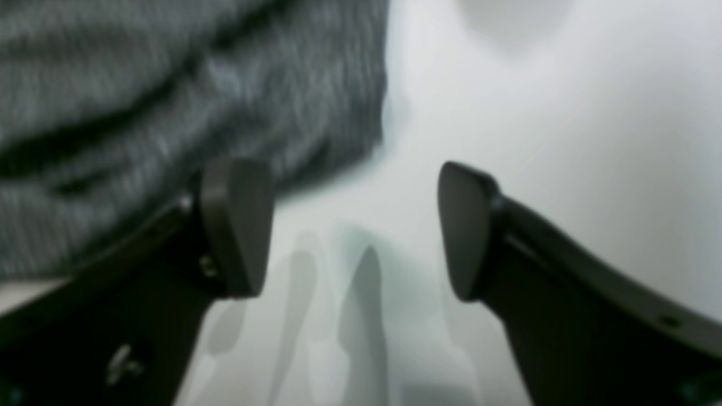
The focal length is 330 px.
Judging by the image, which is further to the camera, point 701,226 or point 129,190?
point 701,226

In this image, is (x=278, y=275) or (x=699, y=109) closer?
(x=278, y=275)

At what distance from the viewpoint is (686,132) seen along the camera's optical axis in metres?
0.198

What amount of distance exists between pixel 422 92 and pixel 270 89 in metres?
0.074

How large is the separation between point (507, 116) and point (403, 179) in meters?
0.067

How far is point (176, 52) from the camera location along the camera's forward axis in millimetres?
146

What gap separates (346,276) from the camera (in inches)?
6.19

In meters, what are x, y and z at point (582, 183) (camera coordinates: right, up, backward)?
(0.121, 0.010, -0.183)

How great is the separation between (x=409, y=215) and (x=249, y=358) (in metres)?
0.100

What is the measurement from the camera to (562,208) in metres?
0.180

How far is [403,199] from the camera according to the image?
16.3 cm

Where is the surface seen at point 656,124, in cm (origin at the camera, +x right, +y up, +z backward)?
(17.1, 4.5, -19.4)

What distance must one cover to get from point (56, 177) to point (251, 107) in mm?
89

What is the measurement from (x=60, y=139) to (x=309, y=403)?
160 millimetres

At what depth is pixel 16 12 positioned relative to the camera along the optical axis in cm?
13.4

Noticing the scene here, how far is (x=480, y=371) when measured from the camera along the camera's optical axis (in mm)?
169

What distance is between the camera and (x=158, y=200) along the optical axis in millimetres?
138

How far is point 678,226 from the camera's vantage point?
0.194 metres

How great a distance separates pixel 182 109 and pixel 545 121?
0.595 ft

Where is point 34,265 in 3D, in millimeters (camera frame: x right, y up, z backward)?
(-136, -26, -133)

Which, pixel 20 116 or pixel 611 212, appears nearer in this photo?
pixel 20 116
